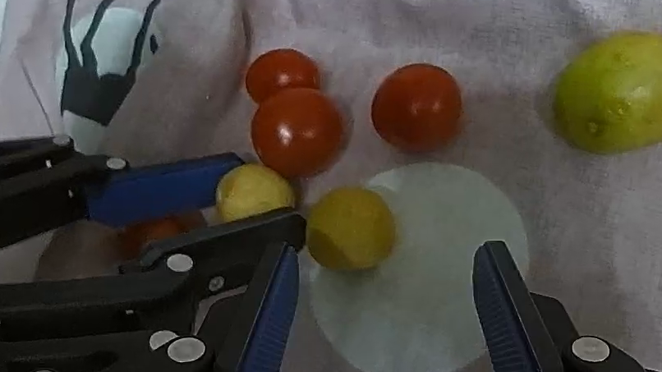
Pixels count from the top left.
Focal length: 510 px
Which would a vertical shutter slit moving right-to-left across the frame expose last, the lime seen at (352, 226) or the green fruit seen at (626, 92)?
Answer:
the lime
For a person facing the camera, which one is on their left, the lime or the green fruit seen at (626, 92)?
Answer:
the green fruit
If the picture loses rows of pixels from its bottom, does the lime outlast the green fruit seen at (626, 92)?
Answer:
no
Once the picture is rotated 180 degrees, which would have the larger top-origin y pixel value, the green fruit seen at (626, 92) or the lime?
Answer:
the green fruit
